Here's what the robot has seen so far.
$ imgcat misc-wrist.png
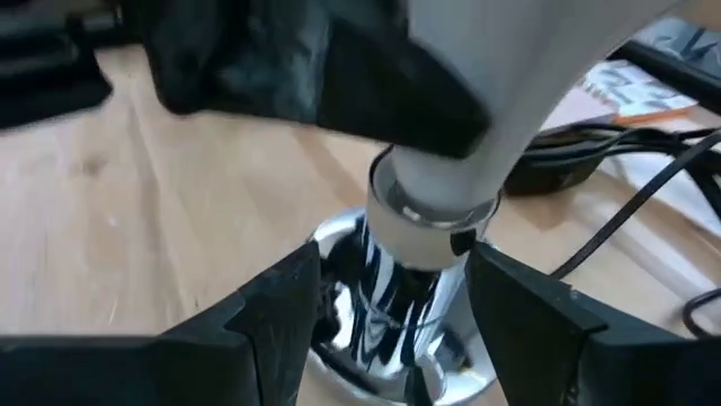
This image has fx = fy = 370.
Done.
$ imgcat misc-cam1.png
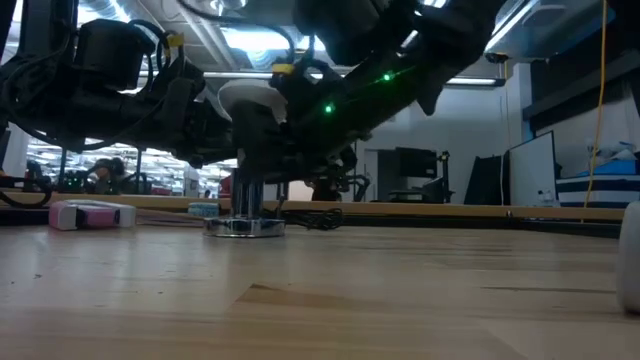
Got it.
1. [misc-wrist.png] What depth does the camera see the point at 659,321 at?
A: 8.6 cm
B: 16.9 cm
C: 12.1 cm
B
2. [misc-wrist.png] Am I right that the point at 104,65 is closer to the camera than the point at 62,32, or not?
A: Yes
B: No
B
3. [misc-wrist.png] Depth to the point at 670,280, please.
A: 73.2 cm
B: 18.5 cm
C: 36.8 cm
B
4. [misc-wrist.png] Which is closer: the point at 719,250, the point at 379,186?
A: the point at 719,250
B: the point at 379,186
B
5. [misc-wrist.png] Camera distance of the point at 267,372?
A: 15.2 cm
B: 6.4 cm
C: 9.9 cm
B
